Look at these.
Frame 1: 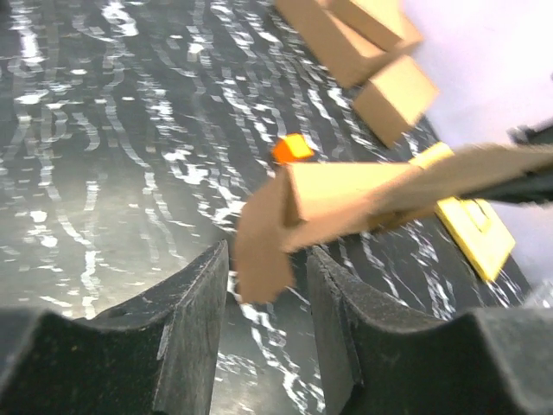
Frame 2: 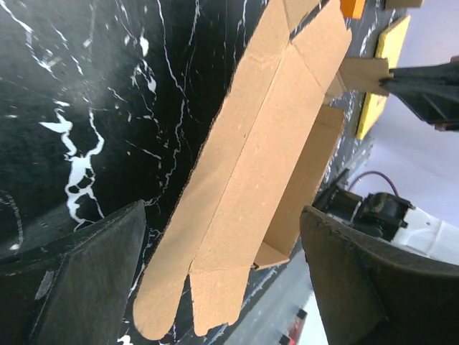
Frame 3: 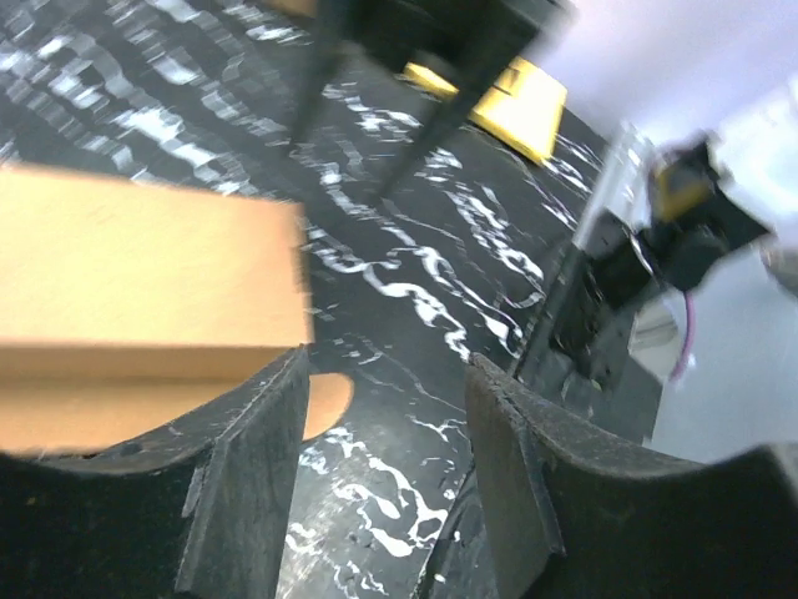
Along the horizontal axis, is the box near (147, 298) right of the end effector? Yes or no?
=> no
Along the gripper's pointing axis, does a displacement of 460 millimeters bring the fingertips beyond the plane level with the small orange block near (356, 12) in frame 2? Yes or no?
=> yes
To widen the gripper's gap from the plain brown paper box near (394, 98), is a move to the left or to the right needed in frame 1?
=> left
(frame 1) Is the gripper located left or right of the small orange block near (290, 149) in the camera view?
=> left
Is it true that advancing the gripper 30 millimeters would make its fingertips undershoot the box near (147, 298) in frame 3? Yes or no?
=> yes
